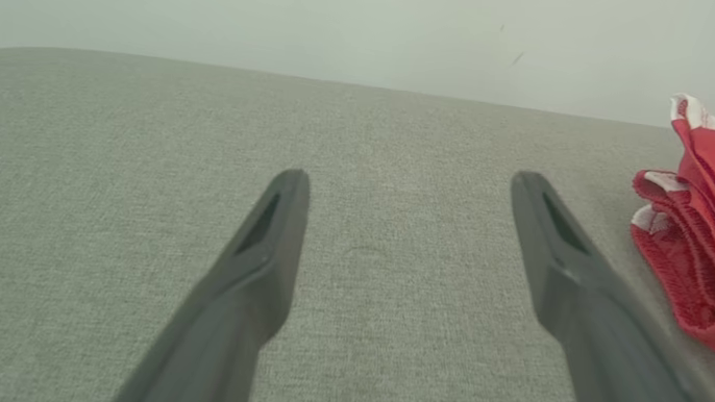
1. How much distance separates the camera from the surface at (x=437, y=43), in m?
0.630 m
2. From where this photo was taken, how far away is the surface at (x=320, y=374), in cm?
21.6 cm
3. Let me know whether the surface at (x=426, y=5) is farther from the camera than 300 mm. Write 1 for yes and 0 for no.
1
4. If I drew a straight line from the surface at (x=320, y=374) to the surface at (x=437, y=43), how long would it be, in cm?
50.9 cm
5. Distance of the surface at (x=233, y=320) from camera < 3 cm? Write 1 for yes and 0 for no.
0
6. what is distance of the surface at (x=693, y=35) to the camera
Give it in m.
0.627 m
